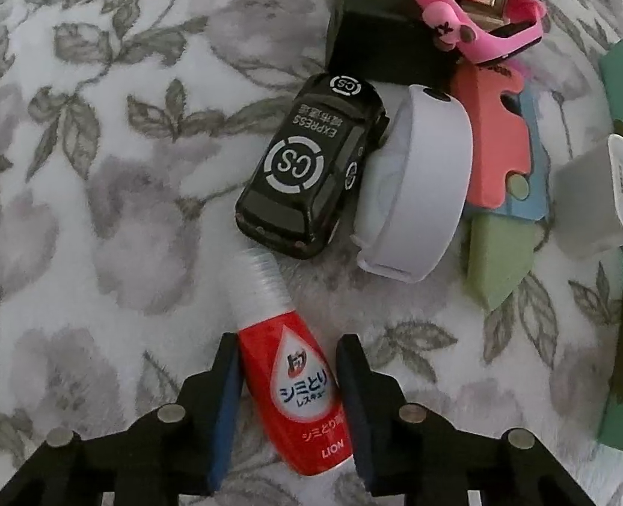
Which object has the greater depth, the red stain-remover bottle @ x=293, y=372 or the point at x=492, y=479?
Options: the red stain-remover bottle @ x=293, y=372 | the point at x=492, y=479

the red stain-remover bottle @ x=293, y=372

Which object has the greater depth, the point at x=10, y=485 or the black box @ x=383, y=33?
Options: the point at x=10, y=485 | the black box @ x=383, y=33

the black box @ x=383, y=33

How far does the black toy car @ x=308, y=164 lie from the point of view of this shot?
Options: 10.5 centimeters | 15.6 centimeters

10.5 centimeters

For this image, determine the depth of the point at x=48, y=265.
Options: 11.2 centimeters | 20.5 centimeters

11.2 centimeters

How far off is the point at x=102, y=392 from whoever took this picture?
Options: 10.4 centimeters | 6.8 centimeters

10.4 centimeters

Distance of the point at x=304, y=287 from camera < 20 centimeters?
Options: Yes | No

Yes

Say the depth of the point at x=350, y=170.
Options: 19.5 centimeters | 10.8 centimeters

10.8 centimeters

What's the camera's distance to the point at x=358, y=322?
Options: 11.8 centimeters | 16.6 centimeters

11.8 centimeters

